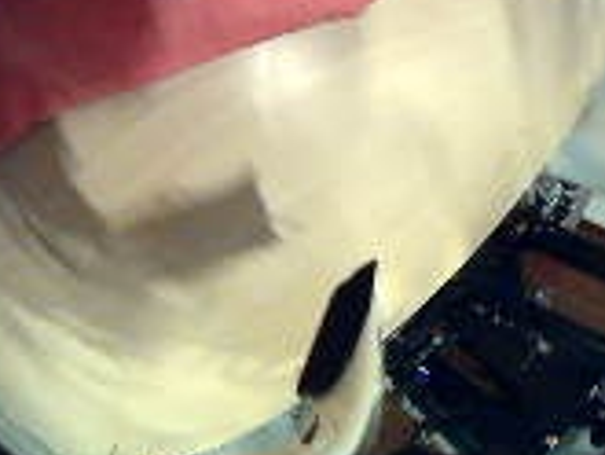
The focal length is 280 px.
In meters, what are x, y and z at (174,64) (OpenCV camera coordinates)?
(-0.035, -0.038, 0.062)

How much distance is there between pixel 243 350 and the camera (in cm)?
13.4

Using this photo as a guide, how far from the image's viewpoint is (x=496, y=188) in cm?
14.8

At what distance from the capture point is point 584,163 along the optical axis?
18.1cm

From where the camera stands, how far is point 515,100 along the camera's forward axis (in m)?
0.12

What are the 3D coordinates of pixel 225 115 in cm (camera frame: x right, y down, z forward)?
(-2.3, -3.0, 7.6)

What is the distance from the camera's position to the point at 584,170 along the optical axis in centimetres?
18.6

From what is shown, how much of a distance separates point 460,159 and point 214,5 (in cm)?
12.4

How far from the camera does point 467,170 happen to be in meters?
0.13

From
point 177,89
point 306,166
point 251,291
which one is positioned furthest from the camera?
point 251,291

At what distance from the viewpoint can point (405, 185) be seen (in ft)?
0.38

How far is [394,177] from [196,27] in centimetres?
9.0

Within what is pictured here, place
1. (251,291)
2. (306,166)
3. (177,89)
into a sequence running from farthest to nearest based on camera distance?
(251,291) > (306,166) > (177,89)

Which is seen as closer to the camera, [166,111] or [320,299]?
[166,111]

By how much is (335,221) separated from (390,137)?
39 millimetres

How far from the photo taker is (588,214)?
0.97 metres

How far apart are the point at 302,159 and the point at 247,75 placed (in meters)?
0.03

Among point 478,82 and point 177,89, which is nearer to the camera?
point 177,89

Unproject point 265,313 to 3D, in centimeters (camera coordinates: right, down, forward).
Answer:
(-1.6, 3.7, 12.5)

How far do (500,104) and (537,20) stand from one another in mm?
63

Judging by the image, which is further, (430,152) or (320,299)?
(320,299)

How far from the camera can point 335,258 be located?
0.12 metres

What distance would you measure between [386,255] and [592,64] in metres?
0.27
